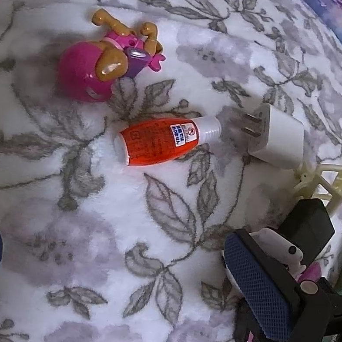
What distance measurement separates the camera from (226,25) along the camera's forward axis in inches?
9.08

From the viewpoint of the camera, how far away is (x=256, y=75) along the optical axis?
23.2 centimetres

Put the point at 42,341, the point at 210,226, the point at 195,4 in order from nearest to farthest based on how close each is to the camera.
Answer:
the point at 42,341 → the point at 210,226 → the point at 195,4

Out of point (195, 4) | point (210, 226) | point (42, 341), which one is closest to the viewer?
point (42, 341)

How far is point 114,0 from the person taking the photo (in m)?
0.188

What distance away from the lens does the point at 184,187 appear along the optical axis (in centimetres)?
18.5

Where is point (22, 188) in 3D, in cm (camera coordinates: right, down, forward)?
(-8.8, 1.2, 14.2)

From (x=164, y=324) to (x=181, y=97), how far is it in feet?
0.536

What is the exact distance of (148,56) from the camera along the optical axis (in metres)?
0.163

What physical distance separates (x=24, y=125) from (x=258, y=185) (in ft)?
0.589

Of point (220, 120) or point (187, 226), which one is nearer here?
point (187, 226)

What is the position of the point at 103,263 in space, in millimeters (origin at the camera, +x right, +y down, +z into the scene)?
(-40, 58, 156)

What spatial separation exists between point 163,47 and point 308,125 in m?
0.165

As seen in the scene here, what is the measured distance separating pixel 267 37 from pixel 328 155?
0.140 metres

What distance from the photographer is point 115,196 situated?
16.4cm

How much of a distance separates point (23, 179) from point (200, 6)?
0.219 metres

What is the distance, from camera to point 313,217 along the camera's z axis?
0.648ft

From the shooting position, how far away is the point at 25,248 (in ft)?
0.451

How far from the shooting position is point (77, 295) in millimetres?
146

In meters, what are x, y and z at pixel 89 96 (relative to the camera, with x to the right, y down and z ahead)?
(-0.048, -0.044, 0.150)

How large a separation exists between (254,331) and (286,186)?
0.404 ft

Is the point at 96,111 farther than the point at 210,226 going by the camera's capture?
No

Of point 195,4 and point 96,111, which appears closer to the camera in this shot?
point 96,111
